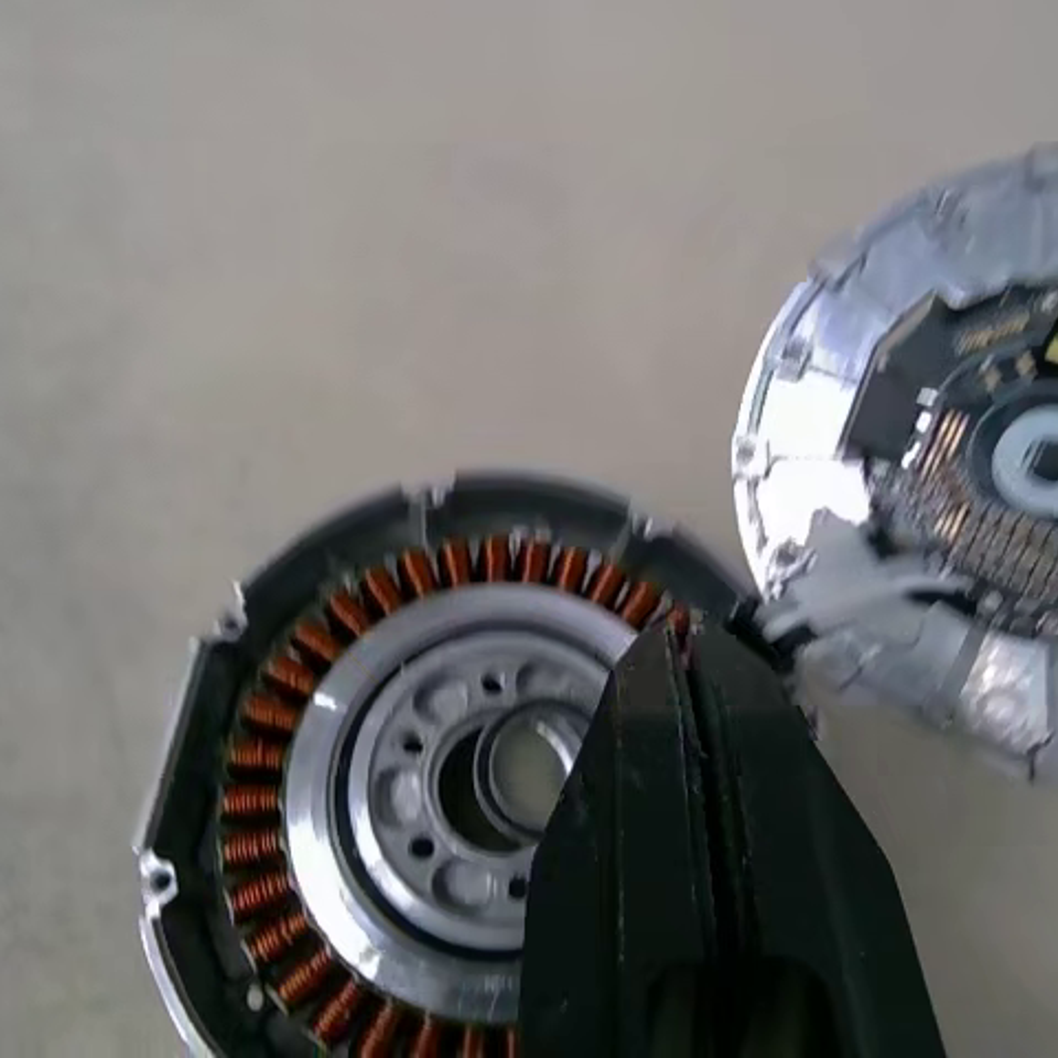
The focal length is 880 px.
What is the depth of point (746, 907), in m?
0.063
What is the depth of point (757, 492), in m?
0.128
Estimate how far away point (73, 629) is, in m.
0.134
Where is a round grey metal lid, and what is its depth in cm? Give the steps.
Location: (1019, 512)
Opposite edges: (1016, 159), (1016, 770)
Size in pixels = 770 - 159 = 611 px
Physical size ≈ 8.6 cm
Distance = focal length * physical size / size in pixels = 880 * 8.6 / 611 = 12.4 cm
